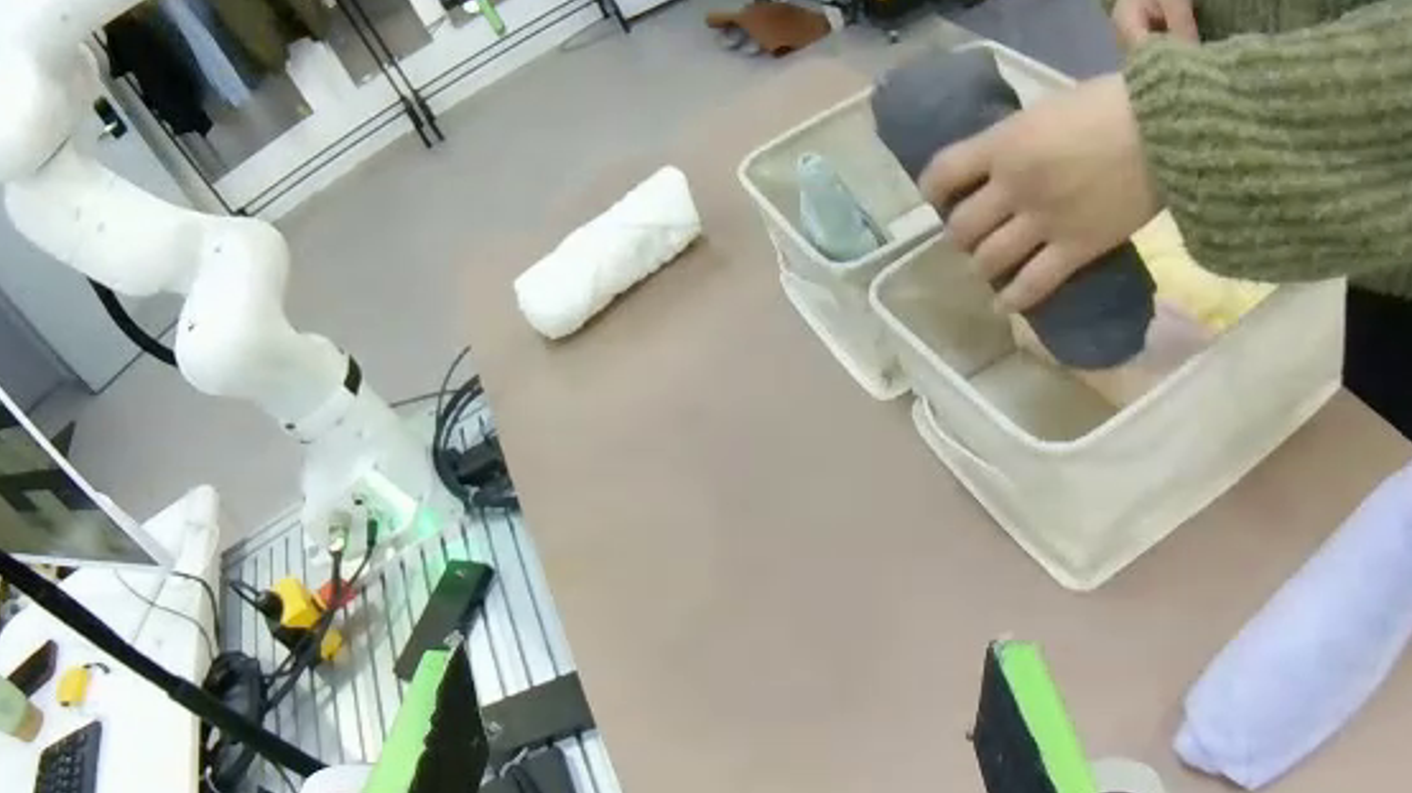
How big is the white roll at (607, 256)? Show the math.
True size ~ 21.3 cm
Edges: (525, 318), (689, 196)
Apparent size = sqrt((689 - 525)**2 + (318 - 196)**2) = 204 px
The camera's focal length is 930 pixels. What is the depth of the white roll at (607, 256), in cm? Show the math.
Distance from the camera = focal length * true size / apparent size = 930 * 21.3 / 204 = 97.1 cm
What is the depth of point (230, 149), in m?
4.01
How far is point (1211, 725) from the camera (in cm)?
44.0
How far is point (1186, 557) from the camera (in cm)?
54.9
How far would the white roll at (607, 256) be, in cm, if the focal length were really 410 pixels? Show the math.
Distance from the camera = focal length * true size / apparent size = 410 * 21.3 / 204 = 42.8 cm
